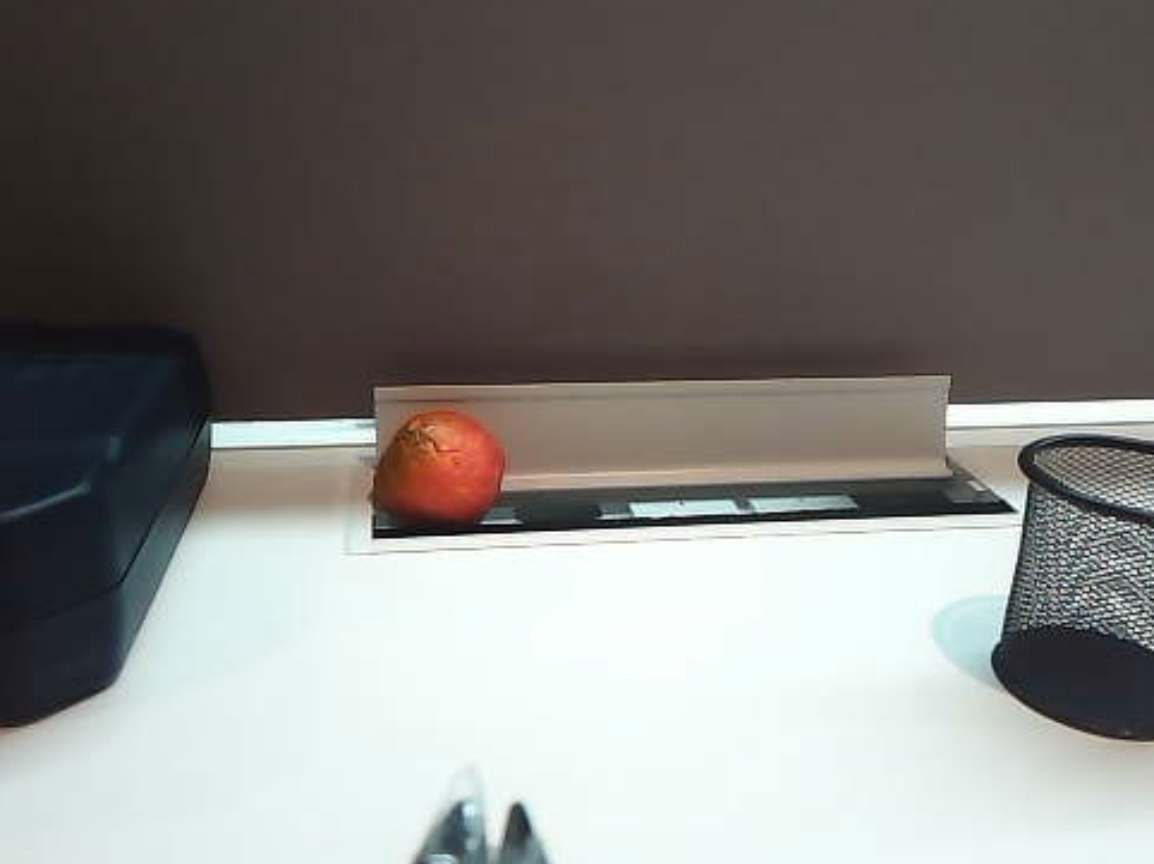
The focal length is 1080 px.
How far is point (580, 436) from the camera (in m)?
0.672
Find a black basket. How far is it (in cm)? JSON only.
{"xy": [1131, 527], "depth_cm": 41.0}
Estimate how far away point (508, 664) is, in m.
0.469
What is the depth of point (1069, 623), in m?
0.438
